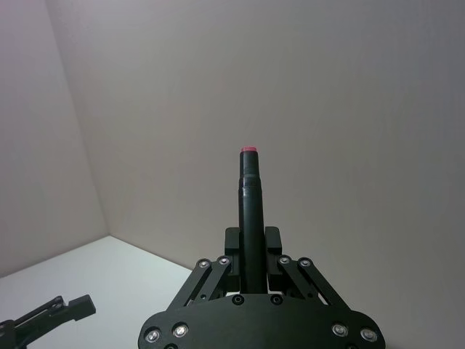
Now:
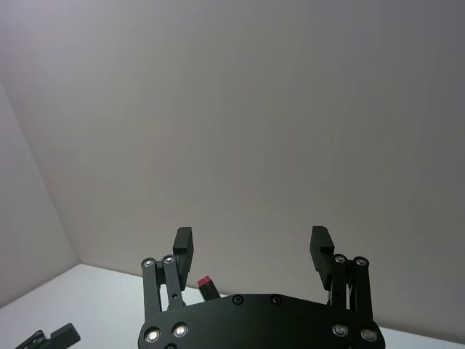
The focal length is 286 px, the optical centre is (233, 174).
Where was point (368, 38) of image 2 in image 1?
[448, 35]
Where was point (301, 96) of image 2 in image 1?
[355, 96]
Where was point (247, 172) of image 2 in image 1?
[283, 171]
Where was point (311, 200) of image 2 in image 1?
[349, 211]
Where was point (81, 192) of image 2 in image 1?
[118, 168]
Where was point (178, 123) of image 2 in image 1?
[219, 111]
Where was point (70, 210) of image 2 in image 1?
[105, 183]
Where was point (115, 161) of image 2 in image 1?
[153, 142]
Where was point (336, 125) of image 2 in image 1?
[392, 133]
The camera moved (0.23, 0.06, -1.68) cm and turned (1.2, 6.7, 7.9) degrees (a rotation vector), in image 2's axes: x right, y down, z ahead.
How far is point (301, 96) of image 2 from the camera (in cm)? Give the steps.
Same point in image 1: (355, 96)
Lens distortion: small
With the camera's turn undone = (355, 96) rotated by (-1.2, -6.7, -7.9) degrees = (306, 92)
Shift in x = 306 - 301 = 5 px, too small to triangulate
Estimated depth: about 29.9 cm
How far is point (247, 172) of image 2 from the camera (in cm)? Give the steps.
Same point in image 1: (283, 171)
Lens distortion: small
With the camera's turn undone = (283, 171) rotated by (-1.2, -6.7, -7.9) degrees = (249, 173)
Shift in x = 249 - 247 = 2 px, too small to triangulate
Estimated depth: about 37.6 cm
